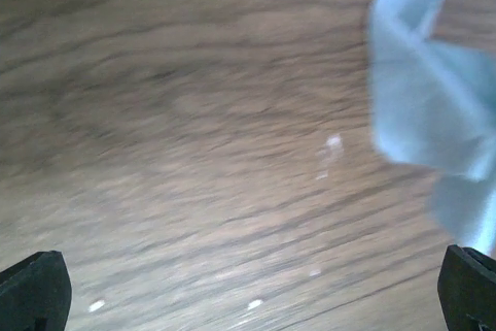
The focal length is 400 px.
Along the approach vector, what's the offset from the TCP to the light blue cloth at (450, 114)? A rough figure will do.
About 10 cm

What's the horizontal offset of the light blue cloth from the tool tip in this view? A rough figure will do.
Right: 9 cm

